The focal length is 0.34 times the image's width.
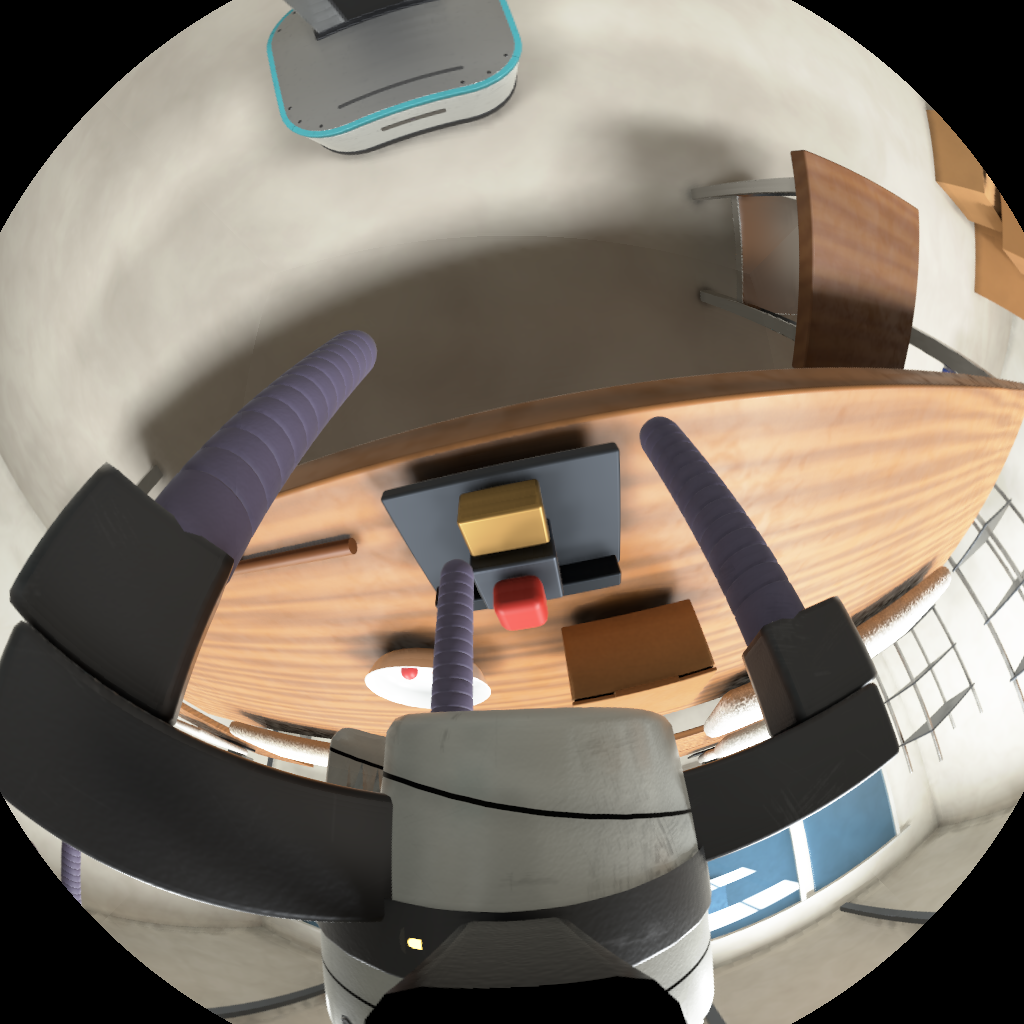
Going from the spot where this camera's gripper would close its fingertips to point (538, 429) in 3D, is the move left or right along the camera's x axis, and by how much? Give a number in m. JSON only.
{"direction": "right", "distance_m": 0.027}

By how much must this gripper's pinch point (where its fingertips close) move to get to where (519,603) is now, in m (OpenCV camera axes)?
(0.012, 0.079, 0.077)

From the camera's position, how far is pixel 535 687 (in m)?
0.578

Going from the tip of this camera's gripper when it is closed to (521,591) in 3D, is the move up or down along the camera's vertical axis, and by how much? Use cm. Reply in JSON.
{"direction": "down", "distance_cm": 7.2}

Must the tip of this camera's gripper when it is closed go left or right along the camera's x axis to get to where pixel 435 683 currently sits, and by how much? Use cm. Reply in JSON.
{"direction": "left", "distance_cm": 2.2}

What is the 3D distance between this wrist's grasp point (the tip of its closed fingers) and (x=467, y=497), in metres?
0.095

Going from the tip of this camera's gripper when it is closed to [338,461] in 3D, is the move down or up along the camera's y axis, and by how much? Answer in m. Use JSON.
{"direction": "up", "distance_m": 0.022}

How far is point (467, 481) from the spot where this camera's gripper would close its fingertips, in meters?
0.096

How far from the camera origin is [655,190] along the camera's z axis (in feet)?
1.982

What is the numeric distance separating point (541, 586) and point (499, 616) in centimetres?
3.4

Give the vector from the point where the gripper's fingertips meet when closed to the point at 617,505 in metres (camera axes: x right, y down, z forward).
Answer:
(0.086, 0.017, 0.114)

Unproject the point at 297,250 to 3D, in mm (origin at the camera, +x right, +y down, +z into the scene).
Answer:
(-594, -724, 653)

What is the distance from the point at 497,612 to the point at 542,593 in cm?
3.1

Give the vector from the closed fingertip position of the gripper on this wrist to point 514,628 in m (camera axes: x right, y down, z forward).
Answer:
(0.009, 0.101, 0.091)

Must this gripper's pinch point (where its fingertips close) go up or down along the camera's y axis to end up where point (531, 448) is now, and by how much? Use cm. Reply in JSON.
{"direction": "up", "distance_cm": 2.5}

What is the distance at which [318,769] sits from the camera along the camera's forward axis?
3424mm

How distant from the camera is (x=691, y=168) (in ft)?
1.769

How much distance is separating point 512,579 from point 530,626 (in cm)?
3.5

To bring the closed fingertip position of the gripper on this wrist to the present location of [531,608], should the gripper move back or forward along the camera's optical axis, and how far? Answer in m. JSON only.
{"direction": "forward", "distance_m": 0.076}

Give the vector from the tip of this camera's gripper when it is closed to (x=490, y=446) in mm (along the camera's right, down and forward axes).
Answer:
(-8, -26, 112)
